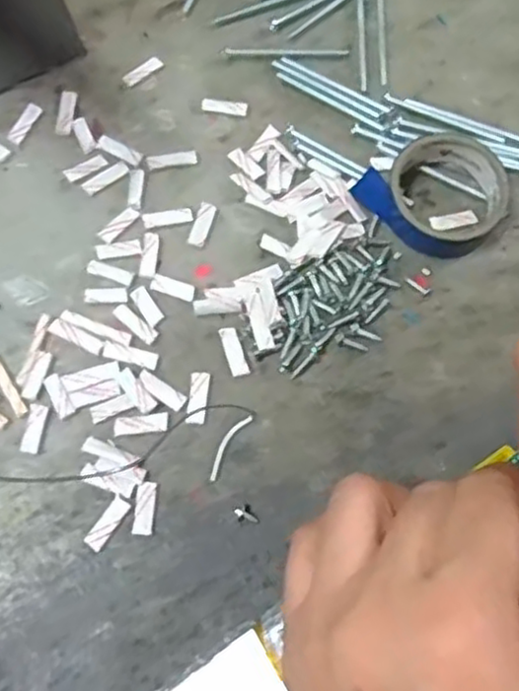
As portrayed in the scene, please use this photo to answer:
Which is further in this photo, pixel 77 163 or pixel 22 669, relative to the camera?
pixel 77 163

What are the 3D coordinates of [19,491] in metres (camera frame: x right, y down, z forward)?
(-0.090, 0.055, 0.267)

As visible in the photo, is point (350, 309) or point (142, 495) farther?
point (350, 309)

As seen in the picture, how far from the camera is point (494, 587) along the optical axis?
0.163m

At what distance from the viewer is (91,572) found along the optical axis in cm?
25.8

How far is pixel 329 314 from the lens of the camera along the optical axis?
0.959 ft

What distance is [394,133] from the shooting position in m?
0.325

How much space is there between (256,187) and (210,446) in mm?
119

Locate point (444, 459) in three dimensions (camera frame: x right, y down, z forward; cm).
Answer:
(7.3, 4.5, 27.4)

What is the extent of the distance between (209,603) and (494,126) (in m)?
0.250

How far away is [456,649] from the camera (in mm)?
155

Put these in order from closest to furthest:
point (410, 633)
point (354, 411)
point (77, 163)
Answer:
1. point (410, 633)
2. point (354, 411)
3. point (77, 163)

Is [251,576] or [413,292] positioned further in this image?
[413,292]

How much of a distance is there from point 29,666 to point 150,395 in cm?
10.3

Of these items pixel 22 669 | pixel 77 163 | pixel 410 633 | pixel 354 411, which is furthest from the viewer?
pixel 77 163

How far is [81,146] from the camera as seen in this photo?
32.1cm

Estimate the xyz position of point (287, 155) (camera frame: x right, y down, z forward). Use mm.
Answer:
(13, -89, 320)

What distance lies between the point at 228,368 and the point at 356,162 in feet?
0.383

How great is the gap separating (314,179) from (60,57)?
0.143 m

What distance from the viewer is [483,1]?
363 millimetres

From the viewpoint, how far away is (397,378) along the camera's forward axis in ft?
0.939

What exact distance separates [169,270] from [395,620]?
181mm

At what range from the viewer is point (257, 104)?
1.093 feet
